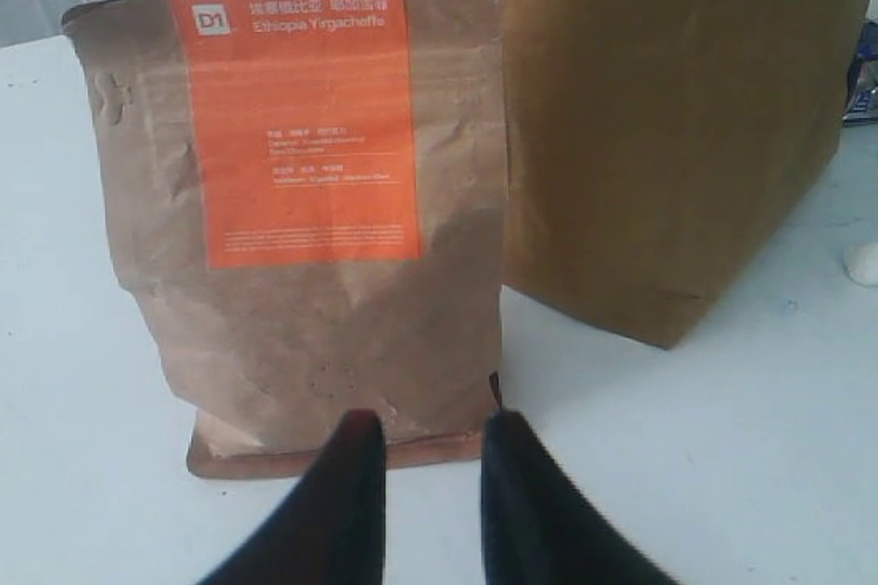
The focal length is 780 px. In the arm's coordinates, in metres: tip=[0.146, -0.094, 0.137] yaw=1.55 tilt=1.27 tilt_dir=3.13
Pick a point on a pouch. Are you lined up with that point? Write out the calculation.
Pouch: pixel (300, 198)
Going straight down, the gripper lands: below the picture
Error right in the picture ≈ -0.041 m
Error up in the picture ≈ 0.124 m
Picture right, in the arm's axes = (cos(yaw), sin(yaw)) = (cos(1.55), sin(1.55)) = (0.021, 1.000)
Picture up, in the arm's axes = (-sin(yaw), cos(yaw)) = (-1.000, 0.021)
Move = error right × picture right + error up × picture up = -0.041 × (0.021, 1.000) + 0.124 × (-1.000, 0.021) = (-0.125, -0.038) m
Target = tip + move = (0.146, -0.094) + (-0.125, -0.038) = (0.021, -0.132) m
Distance to move = √((-0.125)² + (-0.038)²) = 0.131 m
Lined up (within 0.02 m)? 0.131 ≥ 0.02, so no
